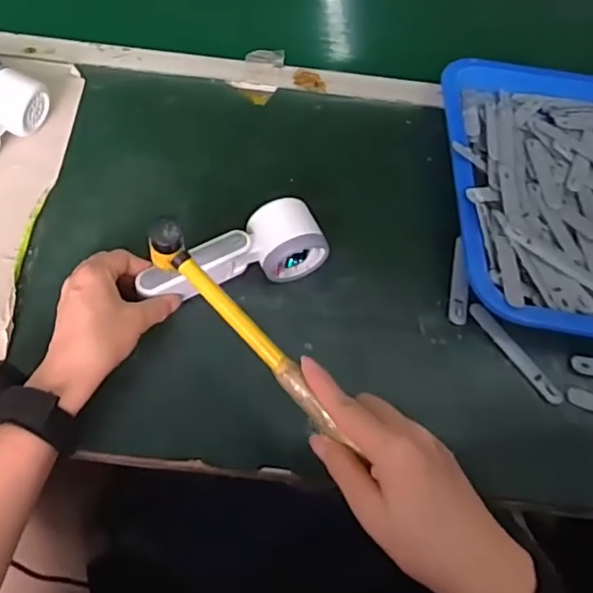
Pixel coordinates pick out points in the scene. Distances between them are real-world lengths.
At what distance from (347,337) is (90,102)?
35.4cm

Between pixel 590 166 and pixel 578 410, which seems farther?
pixel 590 166

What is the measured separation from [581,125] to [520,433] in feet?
1.16

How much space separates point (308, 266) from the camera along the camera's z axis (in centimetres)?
54.3

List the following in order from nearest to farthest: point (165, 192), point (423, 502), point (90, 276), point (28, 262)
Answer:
point (423, 502) < point (90, 276) < point (28, 262) < point (165, 192)

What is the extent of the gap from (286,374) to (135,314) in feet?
0.39

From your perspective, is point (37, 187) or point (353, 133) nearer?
point (37, 187)

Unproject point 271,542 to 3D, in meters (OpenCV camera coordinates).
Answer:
(-0.037, 0.267, 0.739)

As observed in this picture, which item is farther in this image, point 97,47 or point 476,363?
point 97,47

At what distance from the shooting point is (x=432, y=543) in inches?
14.76

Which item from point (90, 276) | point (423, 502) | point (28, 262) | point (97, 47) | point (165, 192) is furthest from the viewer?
point (97, 47)

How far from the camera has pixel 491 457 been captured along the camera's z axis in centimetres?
52.1

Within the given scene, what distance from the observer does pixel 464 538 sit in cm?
37.9

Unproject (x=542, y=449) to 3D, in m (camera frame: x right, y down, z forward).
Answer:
(0.181, 0.109, 0.534)

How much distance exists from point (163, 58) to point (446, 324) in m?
0.41

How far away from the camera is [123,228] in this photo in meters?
0.53

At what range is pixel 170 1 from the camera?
1.26 m

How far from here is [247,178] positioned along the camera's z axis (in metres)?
0.58

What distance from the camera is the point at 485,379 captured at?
0.55 m

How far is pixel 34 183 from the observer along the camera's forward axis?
52.9 centimetres

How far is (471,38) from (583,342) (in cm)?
115.6

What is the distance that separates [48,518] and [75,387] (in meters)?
0.23

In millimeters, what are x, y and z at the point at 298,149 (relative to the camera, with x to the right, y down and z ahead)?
(0, -156, 624)
